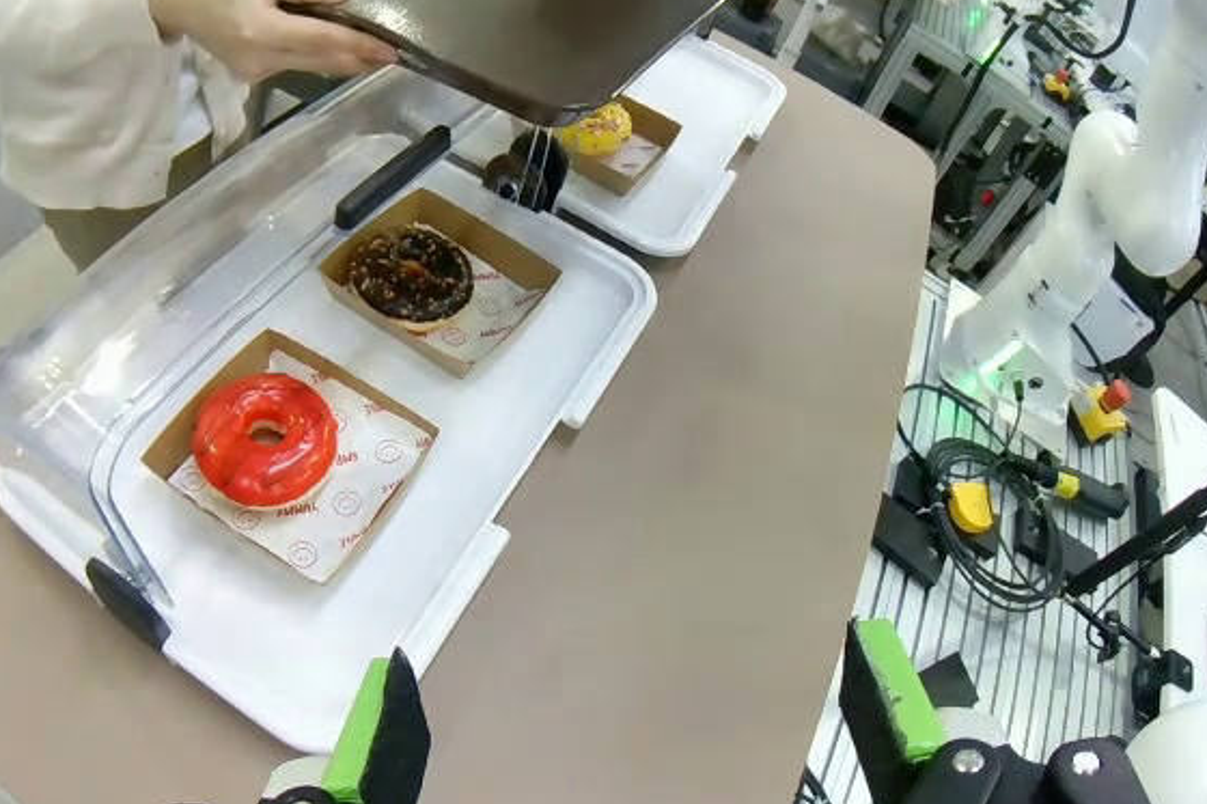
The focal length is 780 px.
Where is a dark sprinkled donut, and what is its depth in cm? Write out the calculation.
Position in the image: (412, 272)
Opposite edges: (350, 273), (470, 273)
Apparent size = 470 - 350 = 120 px
Physical size: about 9.0 cm
Distance = focal length * physical size / apparent size = 780 * 9.0 / 120 = 58.5 cm
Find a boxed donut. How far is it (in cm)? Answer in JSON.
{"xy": [488, 289], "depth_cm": 60.0}
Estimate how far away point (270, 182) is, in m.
0.555
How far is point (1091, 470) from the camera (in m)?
0.946
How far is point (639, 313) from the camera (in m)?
0.613
